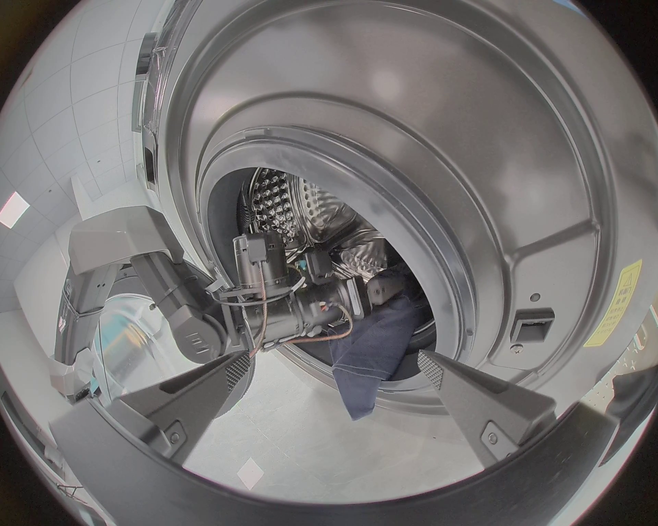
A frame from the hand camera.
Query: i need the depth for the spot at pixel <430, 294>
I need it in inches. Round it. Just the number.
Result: 3
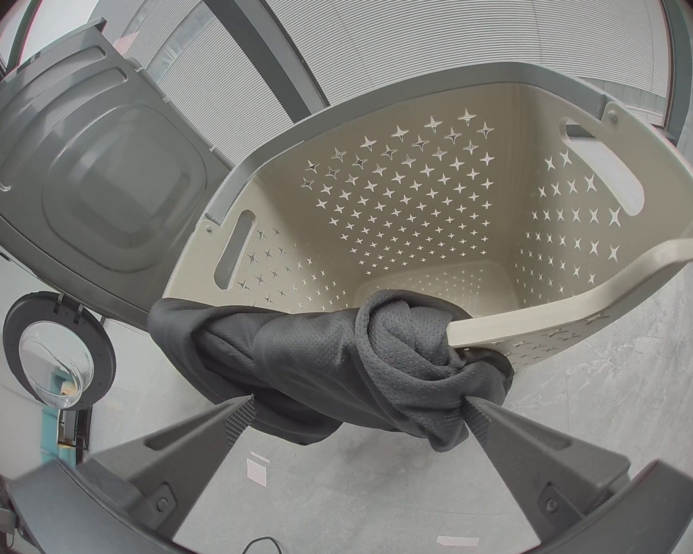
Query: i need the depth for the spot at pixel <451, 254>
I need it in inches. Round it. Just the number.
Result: 16
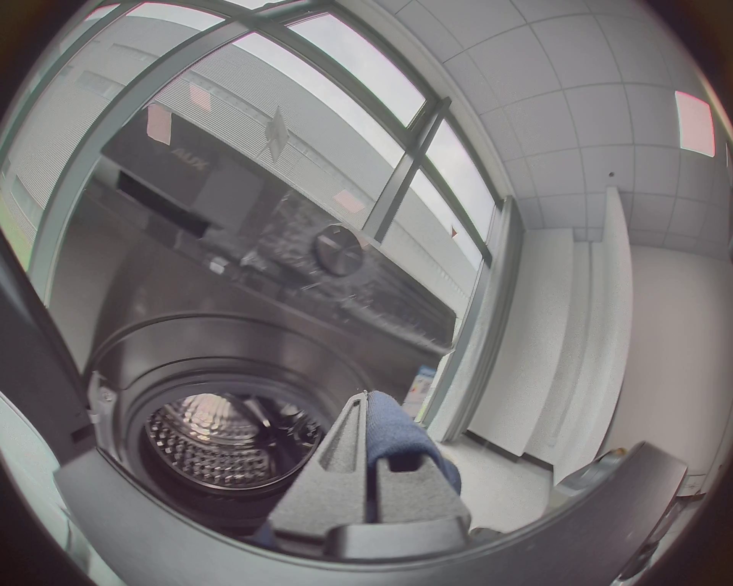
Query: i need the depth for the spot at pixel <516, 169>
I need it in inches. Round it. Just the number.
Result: 65
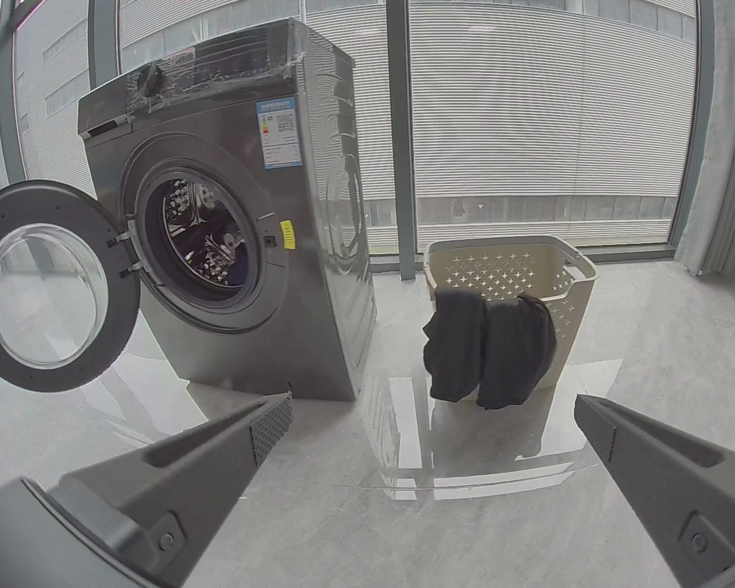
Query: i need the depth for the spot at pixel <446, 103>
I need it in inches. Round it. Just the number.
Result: 39
